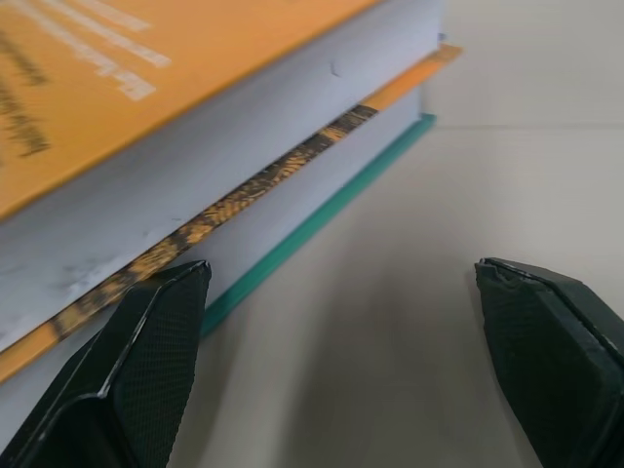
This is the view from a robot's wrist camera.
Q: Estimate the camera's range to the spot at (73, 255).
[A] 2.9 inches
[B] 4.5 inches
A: A
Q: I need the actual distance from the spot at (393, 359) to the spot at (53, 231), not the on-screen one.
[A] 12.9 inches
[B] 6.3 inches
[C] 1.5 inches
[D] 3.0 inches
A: D
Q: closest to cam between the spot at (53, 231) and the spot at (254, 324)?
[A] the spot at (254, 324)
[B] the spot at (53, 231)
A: B
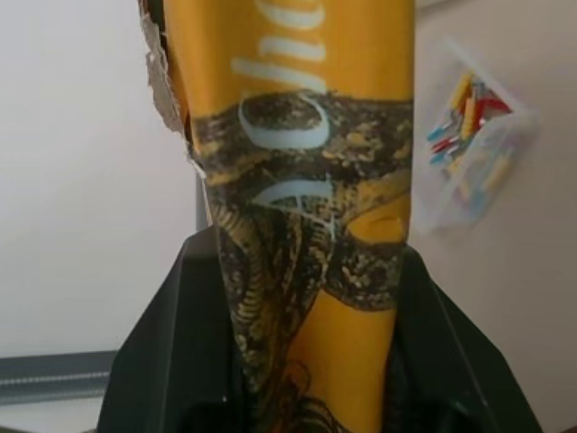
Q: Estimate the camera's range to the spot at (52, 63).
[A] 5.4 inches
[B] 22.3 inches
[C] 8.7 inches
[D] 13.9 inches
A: B
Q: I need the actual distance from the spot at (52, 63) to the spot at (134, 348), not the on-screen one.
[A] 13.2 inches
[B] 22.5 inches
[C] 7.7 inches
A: B
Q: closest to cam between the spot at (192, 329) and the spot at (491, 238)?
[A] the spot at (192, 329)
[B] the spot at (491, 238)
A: A
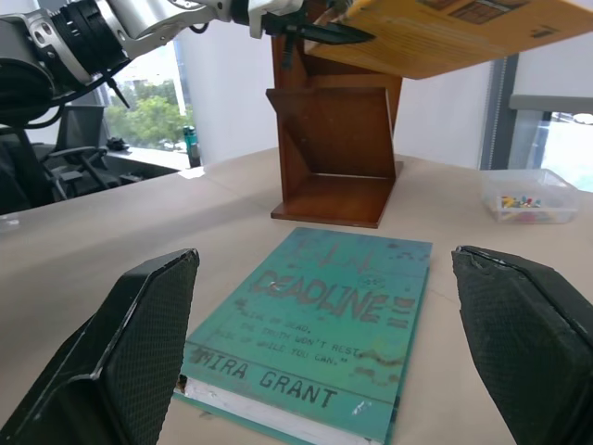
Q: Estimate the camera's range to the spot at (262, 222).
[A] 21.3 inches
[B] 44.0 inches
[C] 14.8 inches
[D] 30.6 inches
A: A
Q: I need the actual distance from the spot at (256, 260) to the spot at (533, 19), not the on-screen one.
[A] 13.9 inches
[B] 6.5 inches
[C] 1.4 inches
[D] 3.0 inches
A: A
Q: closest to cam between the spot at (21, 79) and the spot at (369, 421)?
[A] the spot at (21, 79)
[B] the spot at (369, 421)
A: B
